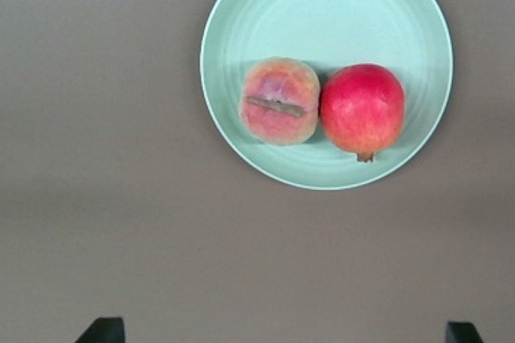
1. Would a ruler show the fruit @ (360, 101) as wider than 4 inches? Answer yes or no.
No.
2. Estimate the true distance between the fruit @ (360, 101) and the green plate @ (329, 3). Give it in inches.
~4.0 inches.
